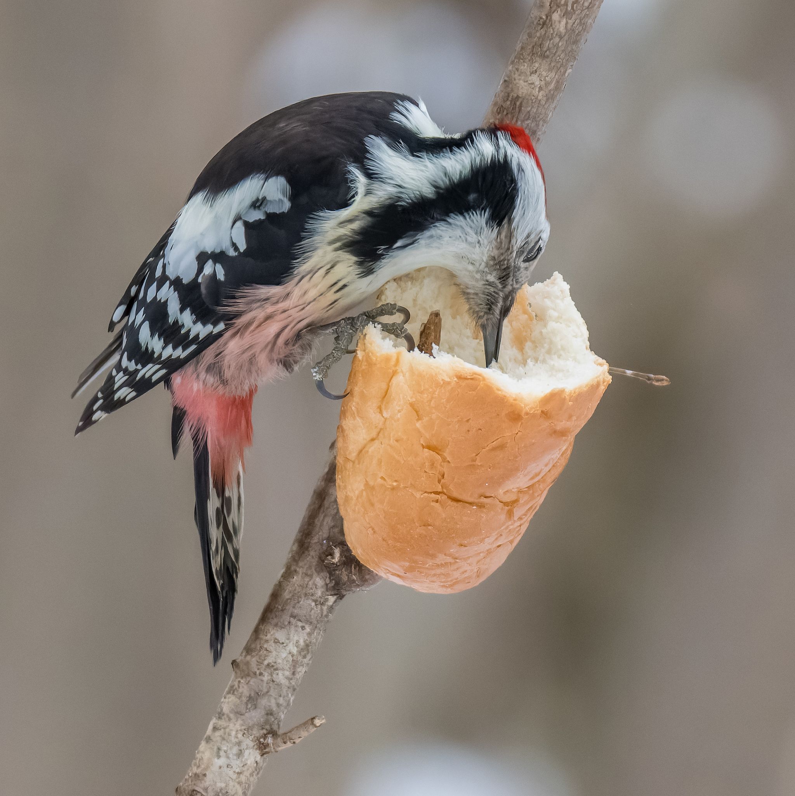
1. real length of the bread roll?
9.0 centimetres
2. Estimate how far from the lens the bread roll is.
22.0 centimetres
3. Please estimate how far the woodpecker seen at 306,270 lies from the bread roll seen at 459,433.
5.7 centimetres
